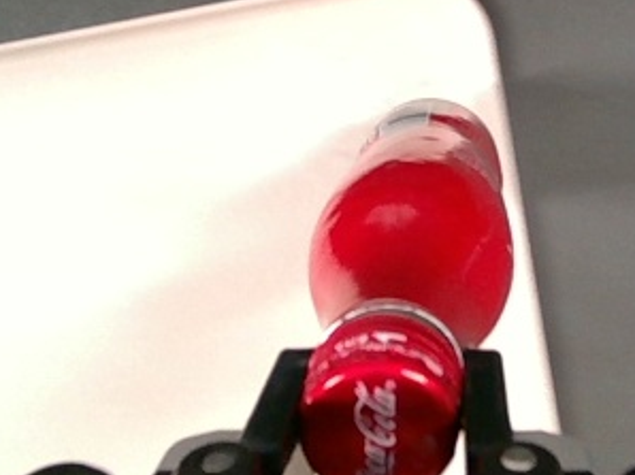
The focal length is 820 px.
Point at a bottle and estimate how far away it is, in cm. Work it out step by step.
Location: (412, 252)
Endpoints: (311, 294), (503, 305)
Span in the image = sqrt((503 - 311)^2 + (305 - 294)^2) = 192 px
True span ≈ 4.2 cm
Depth = focal length * true span / span in the image = 820 * 4.2 / 192 = 17.9 cm
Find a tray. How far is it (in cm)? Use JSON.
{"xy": [24, 254], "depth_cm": 37.6}
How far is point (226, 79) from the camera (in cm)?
35.6
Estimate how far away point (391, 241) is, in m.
0.17
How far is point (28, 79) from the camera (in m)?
0.36
